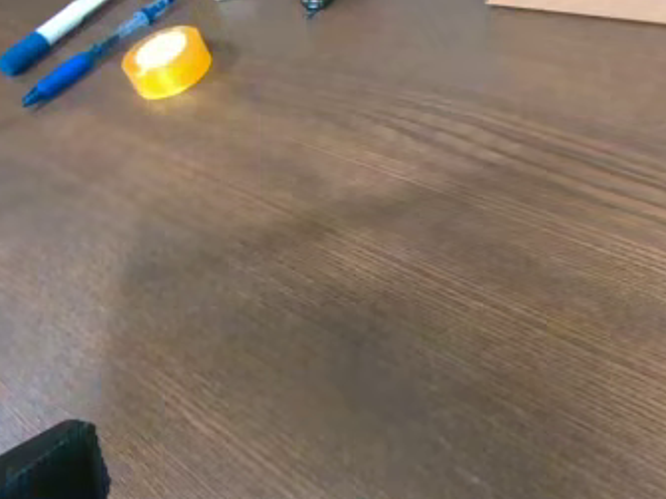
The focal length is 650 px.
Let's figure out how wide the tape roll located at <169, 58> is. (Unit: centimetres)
5.3 centimeters

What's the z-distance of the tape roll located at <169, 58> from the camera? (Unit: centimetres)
41.7 centimeters

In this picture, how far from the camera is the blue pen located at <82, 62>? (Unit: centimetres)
46.8 centimeters

